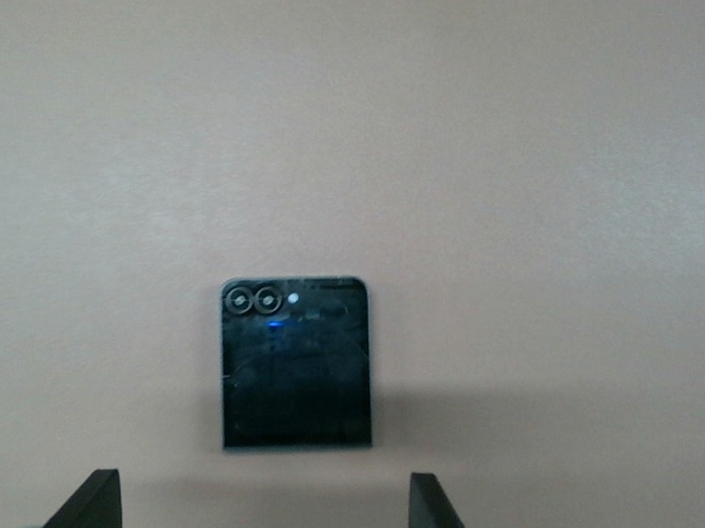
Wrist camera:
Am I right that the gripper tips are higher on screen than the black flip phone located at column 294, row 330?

no

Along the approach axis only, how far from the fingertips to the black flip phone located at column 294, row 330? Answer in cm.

roughly 8.1 cm

